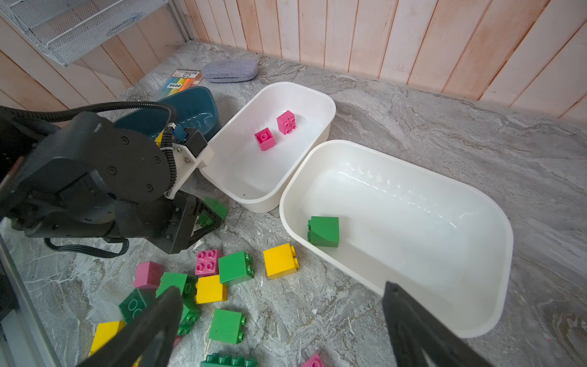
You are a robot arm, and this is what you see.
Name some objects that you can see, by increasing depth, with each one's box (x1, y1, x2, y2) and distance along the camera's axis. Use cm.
yellow toy block: [89, 321, 125, 356], 27.0 cm
yellow toy block: [263, 243, 299, 280], 27.6 cm
white plastic bin: [280, 140, 513, 337], 28.2 cm
yellow toy block: [195, 275, 227, 304], 29.0 cm
pink toy block: [134, 261, 164, 290], 30.3 cm
pink toy block: [195, 250, 222, 277], 30.7 cm
white plastic bin: [201, 82, 336, 213], 38.3 cm
pink toy block: [255, 128, 276, 151], 40.0 cm
pink toy block: [277, 110, 296, 135], 41.0 cm
blue plastic bin: [114, 86, 221, 141], 49.0 cm
gray cloth: [202, 59, 258, 83], 53.7 cm

